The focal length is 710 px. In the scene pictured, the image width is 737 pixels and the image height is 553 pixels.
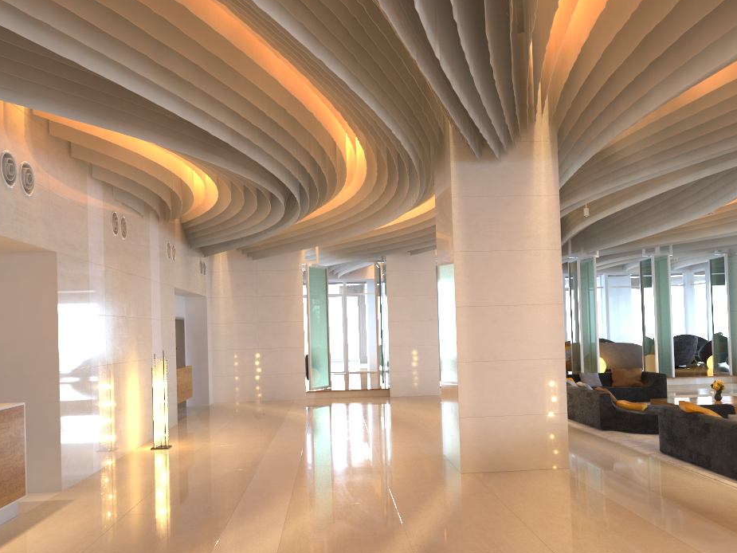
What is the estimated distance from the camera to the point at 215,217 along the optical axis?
13555 mm

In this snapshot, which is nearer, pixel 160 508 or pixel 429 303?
pixel 160 508

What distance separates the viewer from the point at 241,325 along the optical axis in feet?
57.7

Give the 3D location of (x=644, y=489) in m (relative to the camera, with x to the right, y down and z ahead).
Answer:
(2.69, 2.08, 6.73)

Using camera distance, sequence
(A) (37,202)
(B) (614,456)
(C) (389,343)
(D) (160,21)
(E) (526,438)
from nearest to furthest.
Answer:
(D) (160,21), (A) (37,202), (E) (526,438), (B) (614,456), (C) (389,343)

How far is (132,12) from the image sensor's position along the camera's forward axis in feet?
16.1

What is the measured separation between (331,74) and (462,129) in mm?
1796

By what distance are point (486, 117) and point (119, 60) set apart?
3569 mm

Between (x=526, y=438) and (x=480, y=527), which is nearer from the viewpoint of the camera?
(x=480, y=527)

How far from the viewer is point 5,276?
25.4 ft

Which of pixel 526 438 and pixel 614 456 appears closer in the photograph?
pixel 526 438

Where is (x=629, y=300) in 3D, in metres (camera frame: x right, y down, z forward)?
(9.60, 0.89, 25.72)

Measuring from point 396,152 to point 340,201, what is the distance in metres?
3.89

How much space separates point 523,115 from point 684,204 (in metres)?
5.88

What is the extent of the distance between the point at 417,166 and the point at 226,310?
1015cm

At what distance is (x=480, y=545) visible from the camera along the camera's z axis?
516 cm

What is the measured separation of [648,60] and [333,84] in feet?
8.27

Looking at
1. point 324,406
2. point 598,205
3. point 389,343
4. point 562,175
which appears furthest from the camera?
point 389,343

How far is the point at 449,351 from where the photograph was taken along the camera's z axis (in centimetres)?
840

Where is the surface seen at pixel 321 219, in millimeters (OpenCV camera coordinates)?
(-923, -1114, 14020)

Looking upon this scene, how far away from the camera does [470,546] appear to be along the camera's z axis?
5.15 m

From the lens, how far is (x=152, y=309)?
11.8m

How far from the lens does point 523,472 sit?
25.5 feet
